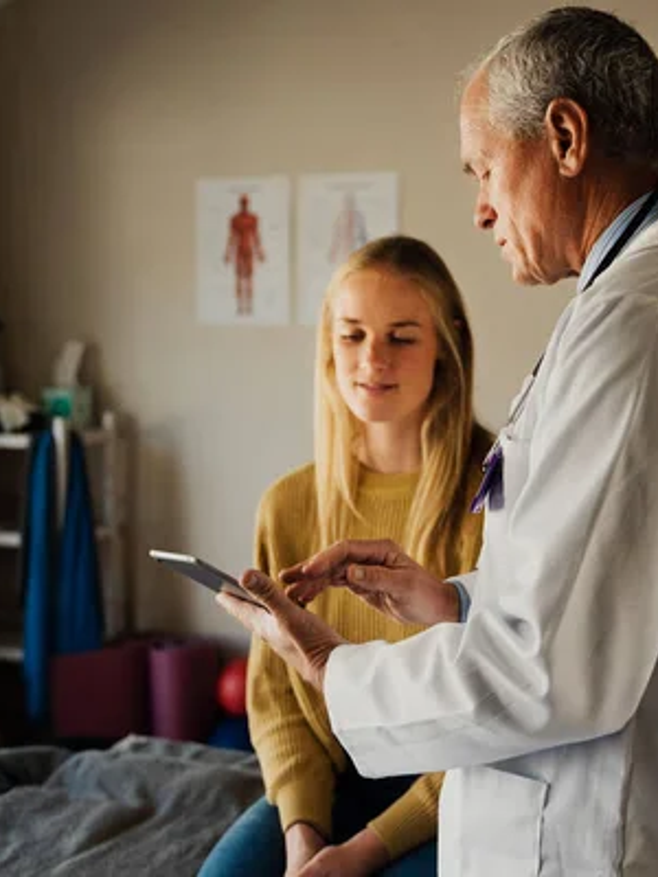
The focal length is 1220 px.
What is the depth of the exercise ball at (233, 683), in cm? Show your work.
Edges: (236, 657), (235, 716)
Actual size: about 15.1 cm
Size in pixels = sqrt((236 - 235)^2 + (716 - 657)^2) = 59 px
Distance from the camera = focal length * actual size / size in pixels = 1220 * 15.1 / 59 = 312.2 cm
